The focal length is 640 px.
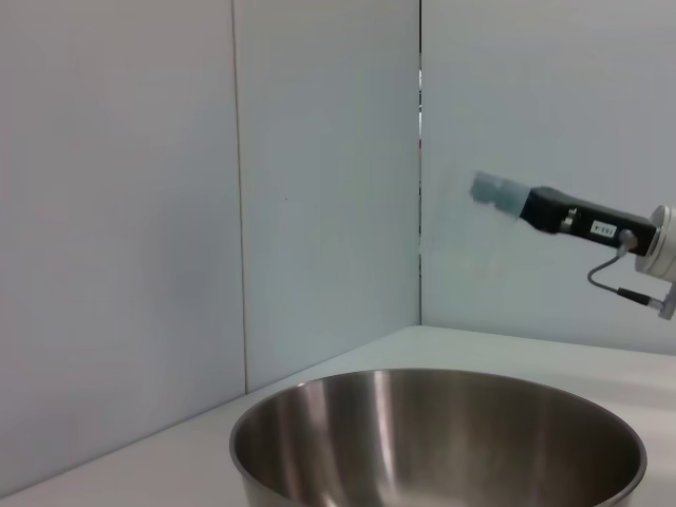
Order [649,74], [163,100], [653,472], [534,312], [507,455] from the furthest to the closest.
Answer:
[534,312], [649,74], [163,100], [653,472], [507,455]

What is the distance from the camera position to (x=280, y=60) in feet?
2.312

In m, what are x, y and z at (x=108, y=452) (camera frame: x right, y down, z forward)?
(-0.188, 0.166, 0.548)

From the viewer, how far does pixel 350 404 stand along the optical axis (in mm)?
458

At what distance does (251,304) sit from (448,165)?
16.54 inches

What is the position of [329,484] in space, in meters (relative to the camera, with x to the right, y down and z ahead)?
(-0.001, 0.152, 0.430)

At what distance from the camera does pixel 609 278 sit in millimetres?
854

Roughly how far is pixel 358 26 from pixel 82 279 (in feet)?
1.632

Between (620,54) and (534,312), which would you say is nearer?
(620,54)

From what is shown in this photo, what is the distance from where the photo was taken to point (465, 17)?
925 millimetres

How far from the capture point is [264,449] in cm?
39.5

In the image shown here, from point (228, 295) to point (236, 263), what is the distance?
1.32 inches

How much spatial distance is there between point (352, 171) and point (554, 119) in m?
0.285

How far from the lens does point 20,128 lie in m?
0.471

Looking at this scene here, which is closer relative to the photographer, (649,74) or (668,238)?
(668,238)

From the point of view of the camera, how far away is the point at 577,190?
0.864m

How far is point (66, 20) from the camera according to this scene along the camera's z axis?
49.7 cm

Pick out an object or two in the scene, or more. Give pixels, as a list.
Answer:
- clear grain cup [492, 192]
